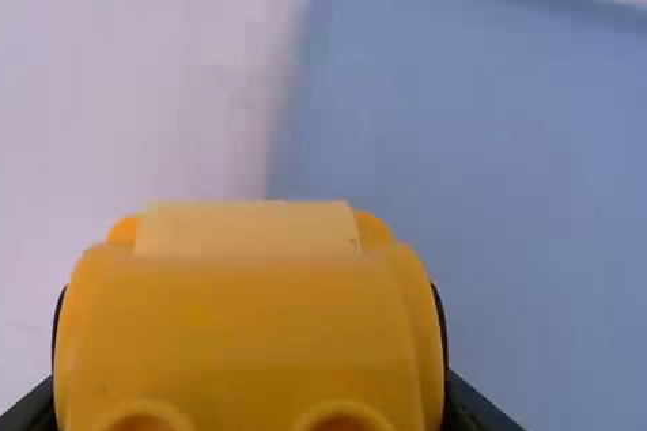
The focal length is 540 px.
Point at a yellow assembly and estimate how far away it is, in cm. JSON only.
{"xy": [249, 352], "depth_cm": 6.4}
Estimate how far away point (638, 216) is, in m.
0.195
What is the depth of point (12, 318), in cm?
17.9
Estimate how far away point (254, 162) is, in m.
0.193
